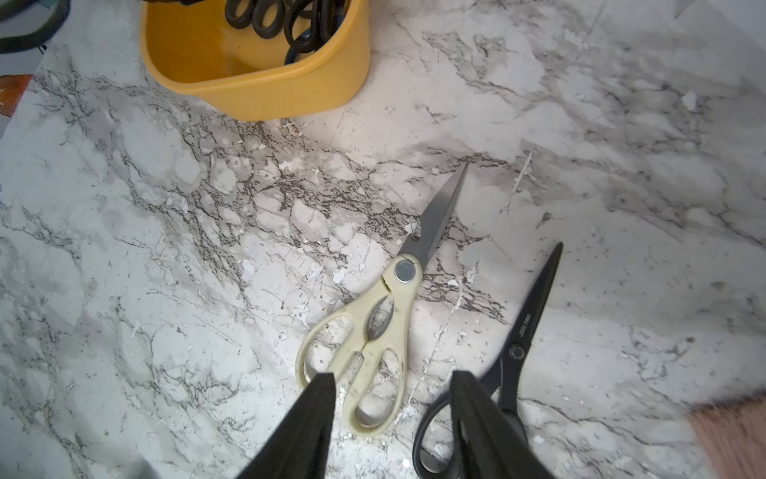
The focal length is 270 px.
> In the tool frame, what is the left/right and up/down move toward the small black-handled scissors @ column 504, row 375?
It's 0.078 meters to the right and 0.064 meters down.
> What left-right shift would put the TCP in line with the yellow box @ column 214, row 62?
My estimate is 0.150 meters to the left.
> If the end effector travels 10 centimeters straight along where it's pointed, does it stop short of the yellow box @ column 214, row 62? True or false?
True
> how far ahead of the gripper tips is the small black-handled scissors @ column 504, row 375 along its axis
I'd say 0.057 meters.
